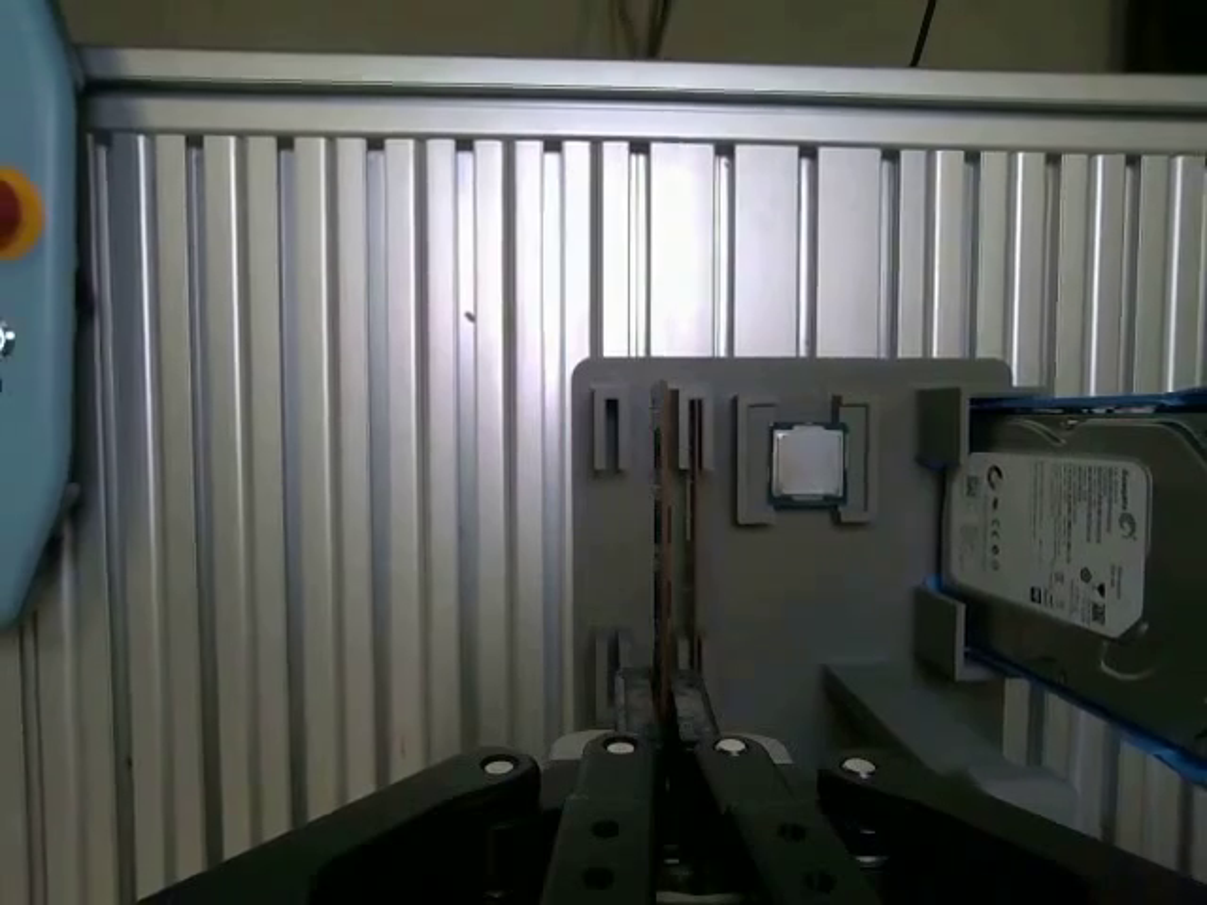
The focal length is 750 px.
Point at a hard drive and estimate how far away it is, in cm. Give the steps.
Location: (1075, 504)
Edge pixels: (1074, 400), (1074, 698)
Apparent size = 698 - 400 = 298 px
Actual size ≈ 10.5 cm
Distance = focal length × actual size / apparent size = 750 × 10.5 / 298 = 26.4 cm
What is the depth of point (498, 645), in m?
0.35
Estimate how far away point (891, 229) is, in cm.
34.7
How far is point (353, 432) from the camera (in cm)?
33.8
